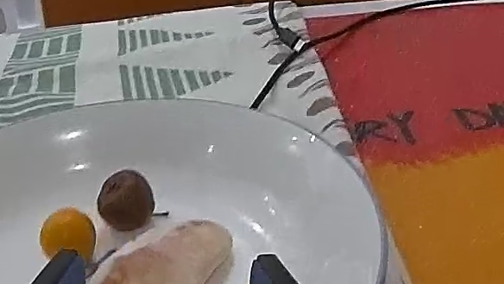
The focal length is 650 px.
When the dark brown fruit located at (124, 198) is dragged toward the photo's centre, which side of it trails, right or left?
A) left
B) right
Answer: A
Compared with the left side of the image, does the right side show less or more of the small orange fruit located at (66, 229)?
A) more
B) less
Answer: B
